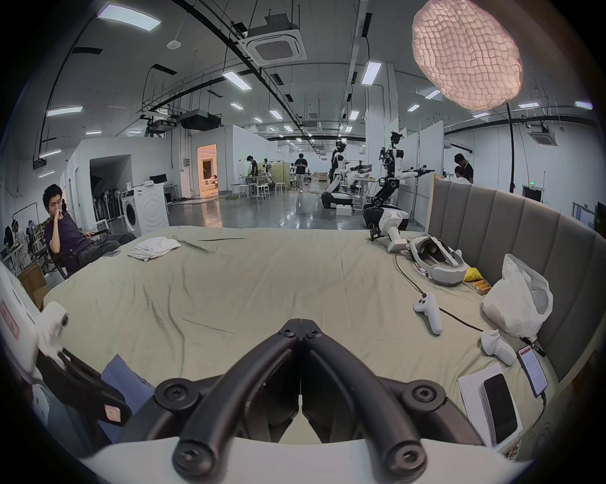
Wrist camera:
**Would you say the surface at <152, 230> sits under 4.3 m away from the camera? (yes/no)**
yes

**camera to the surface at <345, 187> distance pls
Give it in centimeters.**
411 cm

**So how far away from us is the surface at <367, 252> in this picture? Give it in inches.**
29 in

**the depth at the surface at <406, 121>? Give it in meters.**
4.76 m

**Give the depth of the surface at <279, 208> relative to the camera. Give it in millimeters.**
4060 mm

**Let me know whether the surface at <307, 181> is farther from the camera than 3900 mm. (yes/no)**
yes

